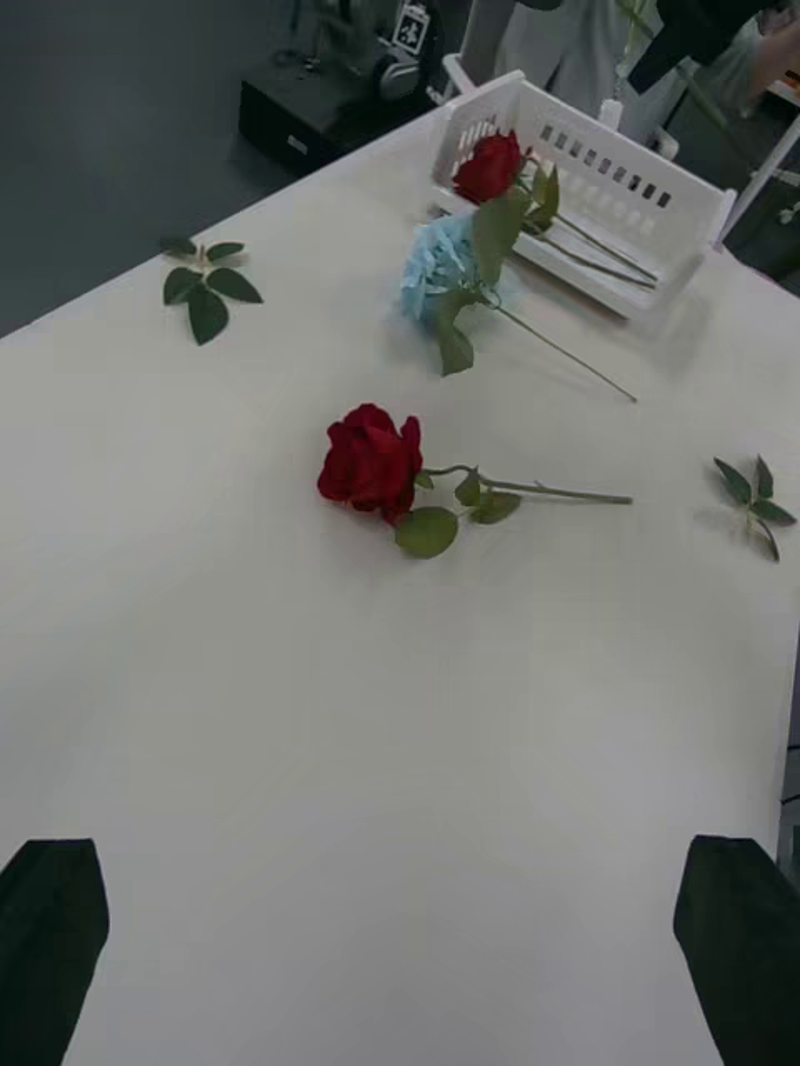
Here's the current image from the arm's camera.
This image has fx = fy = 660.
Input: check: width of the red flower seen at column 365, row 460 < 18 cm?
(A) No
(B) Yes
Output: B
Input: Tell me how far into the scene the thin flower stem seen at column 515, row 320 sits, measured from the camera.
(A) 172 cm
(B) 115 cm
(C) 51 cm
(D) 77 cm
Output: D
Input: Which one is more distant from the lens: the large dark leaf seen at column 207, row 317 or the red flower seen at column 365, row 460?
(A) the large dark leaf
(B) the red flower
Output: A
